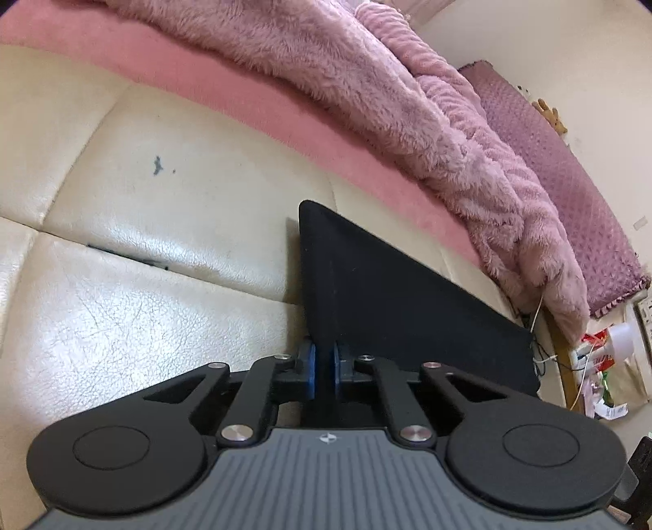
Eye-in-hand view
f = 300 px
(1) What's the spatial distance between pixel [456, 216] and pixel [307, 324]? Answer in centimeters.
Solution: Approximately 39.1 cm.
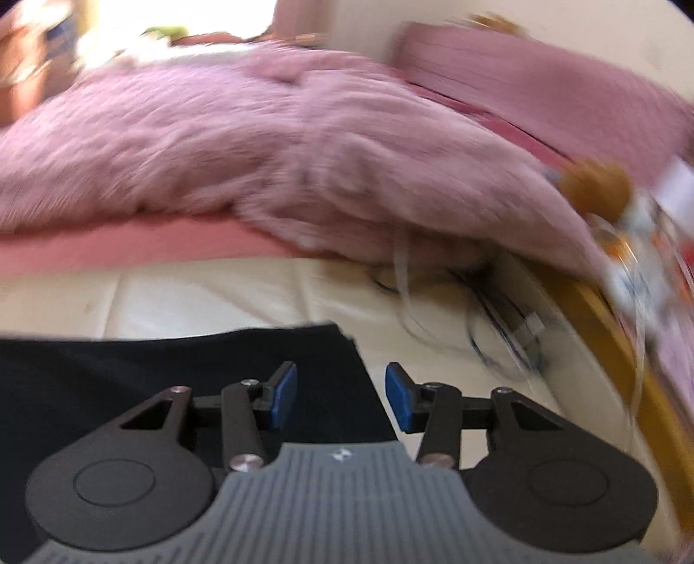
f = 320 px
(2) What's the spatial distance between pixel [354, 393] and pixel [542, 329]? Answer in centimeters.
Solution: Approximately 23.5 cm.
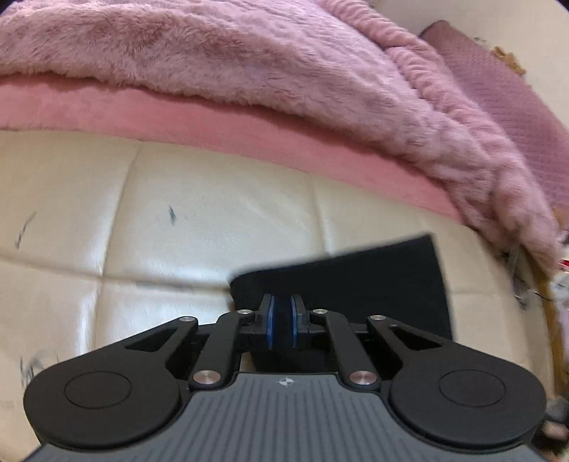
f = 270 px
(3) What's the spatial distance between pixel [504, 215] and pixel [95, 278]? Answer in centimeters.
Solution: Approximately 61.0 cm.
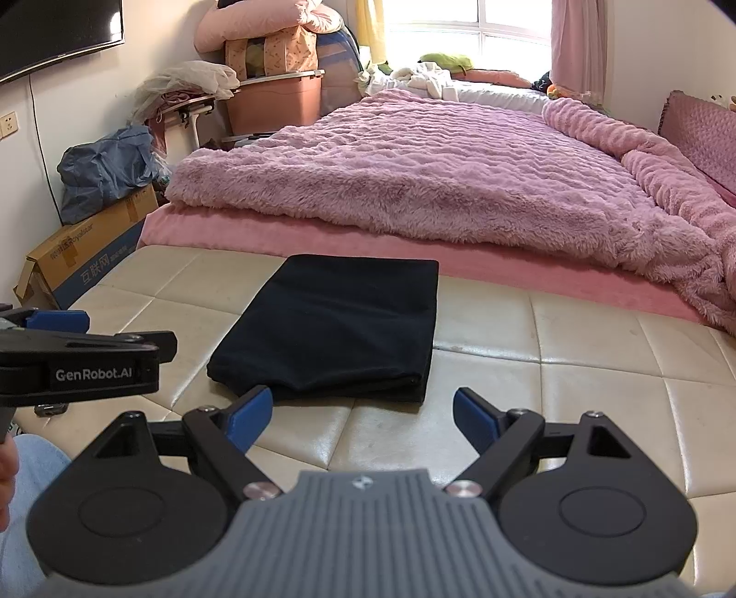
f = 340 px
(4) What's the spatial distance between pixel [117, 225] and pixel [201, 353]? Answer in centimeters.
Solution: Approximately 121.1 cm.
